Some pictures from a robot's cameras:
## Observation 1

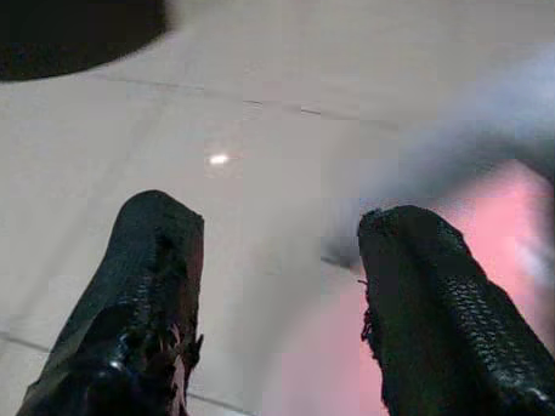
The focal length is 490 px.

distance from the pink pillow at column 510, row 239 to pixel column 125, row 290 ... 29cm.
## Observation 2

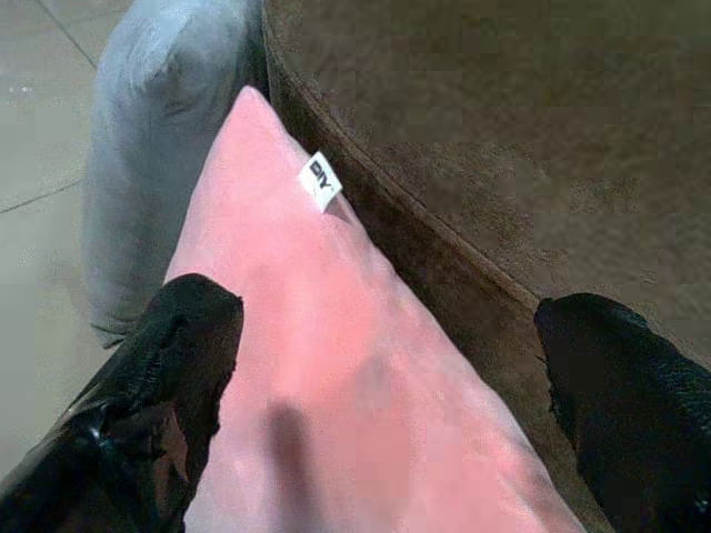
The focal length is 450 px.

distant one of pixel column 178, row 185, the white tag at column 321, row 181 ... Pixel column 178, row 185.
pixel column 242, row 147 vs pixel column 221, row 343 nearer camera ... Pixel column 221, row 343.
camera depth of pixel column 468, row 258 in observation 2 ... 18cm.
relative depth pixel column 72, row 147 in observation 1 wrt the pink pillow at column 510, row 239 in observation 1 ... 59cm.
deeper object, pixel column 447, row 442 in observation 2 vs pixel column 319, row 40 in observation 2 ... Pixel column 319, row 40 in observation 2.
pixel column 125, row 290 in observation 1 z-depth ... 6cm.
